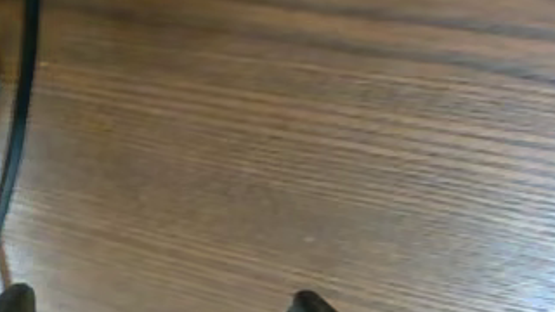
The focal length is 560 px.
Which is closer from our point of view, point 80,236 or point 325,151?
point 325,151

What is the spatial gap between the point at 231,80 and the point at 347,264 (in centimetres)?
6.0

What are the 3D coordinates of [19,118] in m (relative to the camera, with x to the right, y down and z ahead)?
(-0.081, -0.011, 0.167)

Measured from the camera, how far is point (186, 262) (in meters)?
0.174

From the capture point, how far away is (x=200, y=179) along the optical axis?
0.534 feet

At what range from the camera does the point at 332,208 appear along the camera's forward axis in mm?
159

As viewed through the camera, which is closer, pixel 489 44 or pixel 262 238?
pixel 489 44

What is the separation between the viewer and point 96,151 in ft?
0.545

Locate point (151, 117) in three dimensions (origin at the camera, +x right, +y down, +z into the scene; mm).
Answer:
(-36, -11, 159)

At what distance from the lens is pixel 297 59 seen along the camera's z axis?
146mm

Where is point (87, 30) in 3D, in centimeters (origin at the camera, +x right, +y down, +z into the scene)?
(-5.4, -3.6, 15.3)

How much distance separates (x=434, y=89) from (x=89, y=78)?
0.093m

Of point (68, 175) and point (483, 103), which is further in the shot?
point (68, 175)

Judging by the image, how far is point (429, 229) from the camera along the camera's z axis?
0.512 ft

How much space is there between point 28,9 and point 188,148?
0.205ft

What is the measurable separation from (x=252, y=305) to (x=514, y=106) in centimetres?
9.0

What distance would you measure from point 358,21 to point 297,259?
0.224 feet

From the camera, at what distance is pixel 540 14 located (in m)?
0.134

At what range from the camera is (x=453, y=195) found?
152mm

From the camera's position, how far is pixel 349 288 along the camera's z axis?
166 millimetres

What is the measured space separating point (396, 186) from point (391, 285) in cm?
2.9
